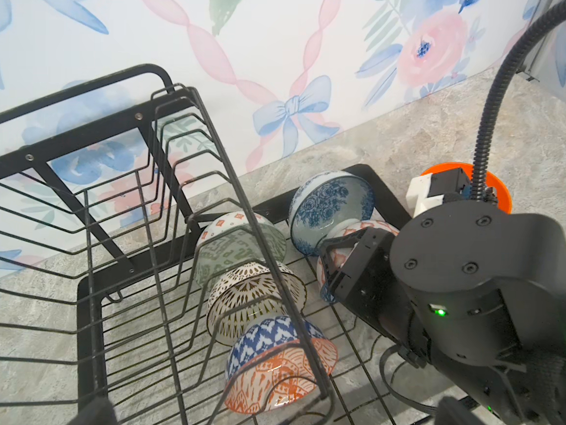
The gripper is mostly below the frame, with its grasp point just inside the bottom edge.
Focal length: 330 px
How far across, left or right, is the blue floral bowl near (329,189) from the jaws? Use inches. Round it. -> From here, 3 inches right.
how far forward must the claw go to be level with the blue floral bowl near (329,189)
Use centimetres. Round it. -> 32 centimetres forward.
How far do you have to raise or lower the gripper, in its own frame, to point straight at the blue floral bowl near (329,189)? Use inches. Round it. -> It's 2 inches down.
